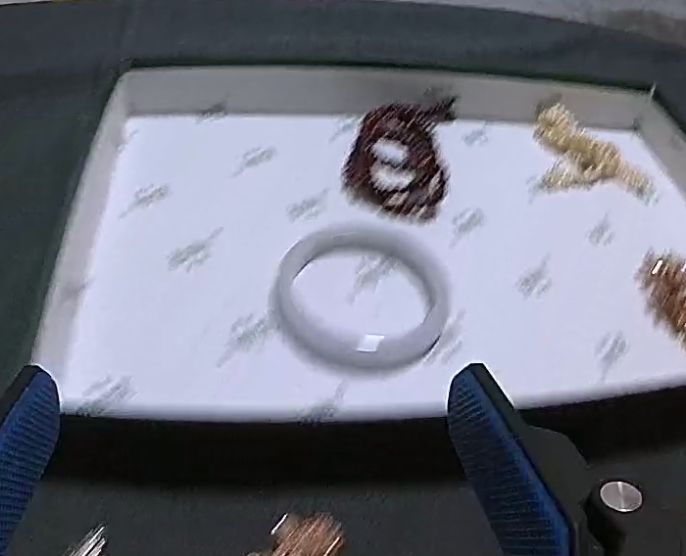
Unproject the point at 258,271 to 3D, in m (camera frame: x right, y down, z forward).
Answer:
(-0.034, -0.003, 0.244)

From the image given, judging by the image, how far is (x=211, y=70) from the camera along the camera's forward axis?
30.1 cm

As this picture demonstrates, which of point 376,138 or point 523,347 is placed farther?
point 376,138

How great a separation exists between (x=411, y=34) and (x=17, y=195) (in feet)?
1.049

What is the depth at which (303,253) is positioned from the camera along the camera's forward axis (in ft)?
0.809

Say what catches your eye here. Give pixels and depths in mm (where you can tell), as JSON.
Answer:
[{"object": "white bangle", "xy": [364, 307]}, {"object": "cream bead necklace", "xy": [589, 161]}, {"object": "white tray", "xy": [99, 165], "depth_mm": 253}, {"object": "dark bead bracelet", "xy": [398, 165]}]

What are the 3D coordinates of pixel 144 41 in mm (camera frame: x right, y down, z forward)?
(-142, -172, 399)

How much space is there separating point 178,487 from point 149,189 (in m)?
0.147

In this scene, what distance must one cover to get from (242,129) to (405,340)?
0.153 m

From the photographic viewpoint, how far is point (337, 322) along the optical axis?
0.762 feet

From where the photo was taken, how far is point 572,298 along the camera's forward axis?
255mm

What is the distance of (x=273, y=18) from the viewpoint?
0.443 m

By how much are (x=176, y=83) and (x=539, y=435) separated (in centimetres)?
27.3

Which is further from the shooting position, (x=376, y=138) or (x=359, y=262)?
(x=376, y=138)

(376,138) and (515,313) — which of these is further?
(376,138)

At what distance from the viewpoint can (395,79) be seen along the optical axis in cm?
31.8

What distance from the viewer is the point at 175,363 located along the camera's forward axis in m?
0.210

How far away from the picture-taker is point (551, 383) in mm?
224
